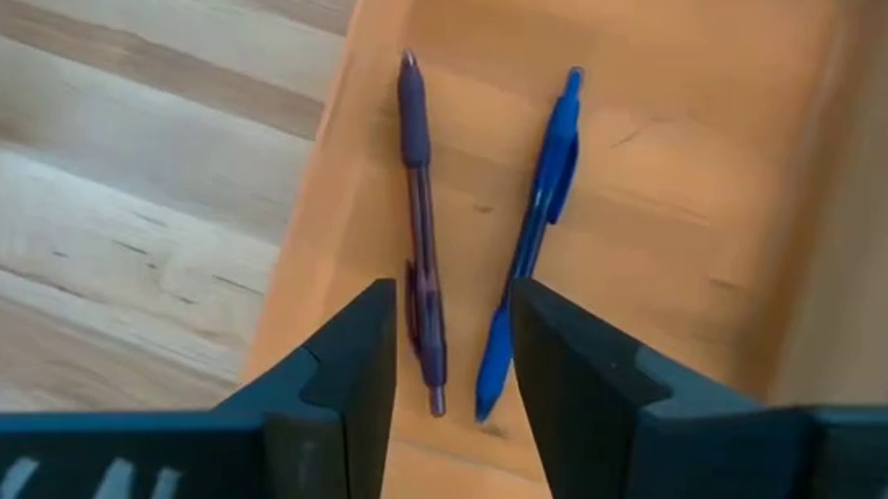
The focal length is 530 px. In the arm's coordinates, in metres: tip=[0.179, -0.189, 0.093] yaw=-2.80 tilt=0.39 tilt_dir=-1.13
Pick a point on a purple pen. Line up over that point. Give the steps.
Purple pen: at (426, 328)
Where the gripper would land: (445, 262)
Gap right in the image ≈ -0.008 m
Gap up in the image ≈ -0.025 m
Image right, in the arm's axes = (cos(yaw), sin(yaw)) = (cos(-2.80), sin(-2.80)) = (-0.942, -0.335)
Image up, in the arm's axes = (-sin(yaw), cos(yaw)) = (0.335, -0.942)
Move = gap right × image right + gap up × image up = -0.008 × (-0.942, -0.335) + (-0.025) × (0.335, -0.942) = (-0.001, 0.026) m
Goal = tip + move = (0.179, -0.189) + (-0.001, 0.026) = (0.178, -0.163) m
Distance to move = √((-0.001)² + 0.026²) = 0.026 m
Lined up to begin with (within 0.02 m)? 0.026 ≥ 0.02, so no
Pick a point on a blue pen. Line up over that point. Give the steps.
Blue pen: at (556, 161)
Where the gripper would land: (445, 262)
Gap right in the image ≈ 0.043 m
Gap up in the image ≈ 0.041 m
Image right, in the arm's axes = (cos(yaw), sin(yaw)) = (cos(-2.80), sin(-2.80)) = (-0.942, -0.335)
Image up, in the arm's axes = (-sin(yaw), cos(yaw)) = (0.335, -0.942)
Move = gap right × image right + gap up × image up = 0.043 × (-0.942, -0.335) + 0.041 × (0.335, -0.942) = (-0.027, -0.053) m
Goal = tip + move = (0.179, -0.189) + (-0.027, -0.053) = (0.152, -0.242) m
Distance to move = √((-0.027)² + (-0.053)²) = 0.059 m
Lined up to begin with (within 0.02 m)? 0.059 ≥ 0.02, so no
